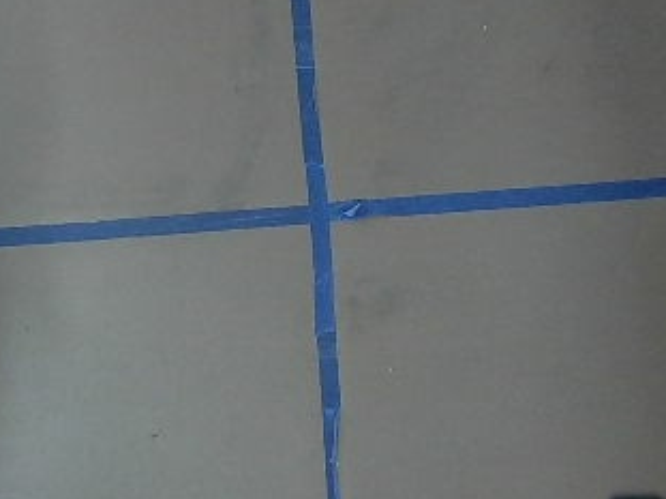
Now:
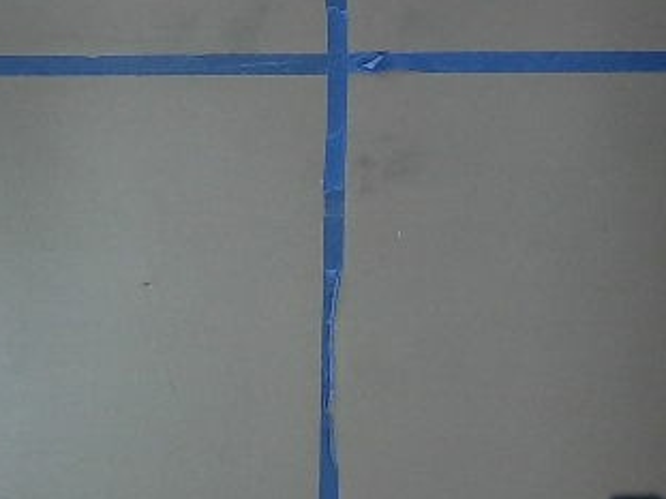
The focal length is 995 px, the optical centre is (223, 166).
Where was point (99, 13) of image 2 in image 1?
[95, 183]
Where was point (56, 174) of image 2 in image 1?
[63, 336]
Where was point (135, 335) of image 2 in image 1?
[147, 486]
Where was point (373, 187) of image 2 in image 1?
[363, 327]
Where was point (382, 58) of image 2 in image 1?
[360, 206]
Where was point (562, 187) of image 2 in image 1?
[540, 315]
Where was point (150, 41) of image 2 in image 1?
[144, 205]
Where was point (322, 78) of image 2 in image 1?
[305, 227]
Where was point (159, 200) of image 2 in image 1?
[161, 353]
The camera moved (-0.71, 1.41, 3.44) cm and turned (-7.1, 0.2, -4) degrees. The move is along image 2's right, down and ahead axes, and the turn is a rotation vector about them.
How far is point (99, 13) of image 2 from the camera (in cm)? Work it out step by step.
Same point in image 1: (95, 183)
Lens distortion: small
Without the rotation = (95, 183) rotated by (7.1, -0.2, 4) degrees = (94, 50)
Parallax in y = 50 - 13 = 37 px
Pixels from centre = 50 - 166 = -116 px
Depth = (focal length × move down - pixels from centre × move ahead) / parallax = (995 × 1.41 - (-116) × 3.44) / 37 = (1402.95 - (-399.04)) / 37 = 1801.99 / 37 = 48.7 cm
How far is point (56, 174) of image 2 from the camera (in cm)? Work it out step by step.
Same point in image 1: (63, 336)
Lens distortion: small
Without the rotation = (63, 336) rotated by (7.1, -0.2, 4) degrees = (54, 200)
Parallax in y = 200 - 174 = 26 px
Pixels from centre = 200 - 166 = 34 px
Depth = (focal length × move down - pixels from centre × move ahead) / parallax = (995 × 1.41 - 34 × 3.44) / 26 = (1402.95 - 116.96) / 26 = 1285.99 / 26 = 49.5 cm
